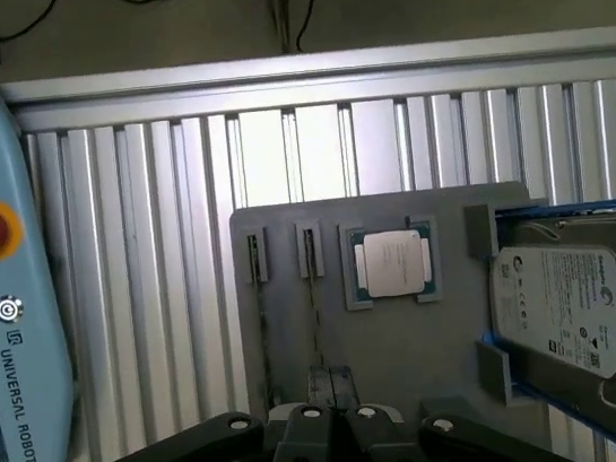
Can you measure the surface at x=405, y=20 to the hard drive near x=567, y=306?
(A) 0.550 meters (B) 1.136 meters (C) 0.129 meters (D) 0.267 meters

B

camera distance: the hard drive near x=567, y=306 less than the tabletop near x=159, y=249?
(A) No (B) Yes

B

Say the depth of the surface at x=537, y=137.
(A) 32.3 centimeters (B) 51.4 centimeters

A

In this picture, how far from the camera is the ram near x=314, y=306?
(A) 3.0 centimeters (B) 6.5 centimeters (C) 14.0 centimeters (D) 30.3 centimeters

D

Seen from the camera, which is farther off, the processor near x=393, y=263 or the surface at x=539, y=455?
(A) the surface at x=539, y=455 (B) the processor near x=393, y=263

B

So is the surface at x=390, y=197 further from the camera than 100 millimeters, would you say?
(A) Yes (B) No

A

